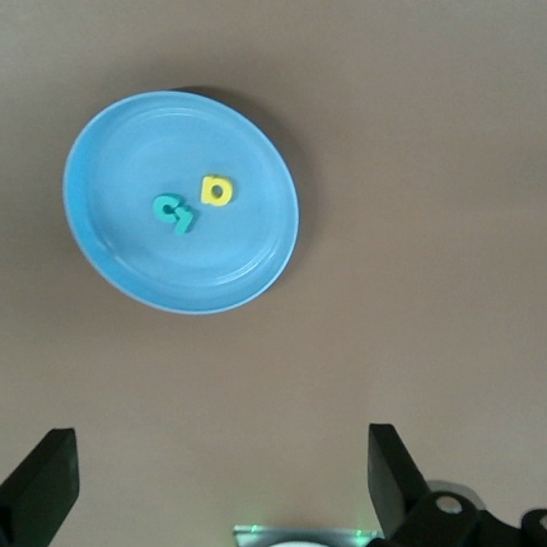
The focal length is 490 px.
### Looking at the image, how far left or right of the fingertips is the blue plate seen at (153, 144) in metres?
Left: 0.075m

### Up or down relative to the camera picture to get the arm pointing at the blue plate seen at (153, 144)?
Up

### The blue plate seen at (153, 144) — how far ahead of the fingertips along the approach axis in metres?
0.250m

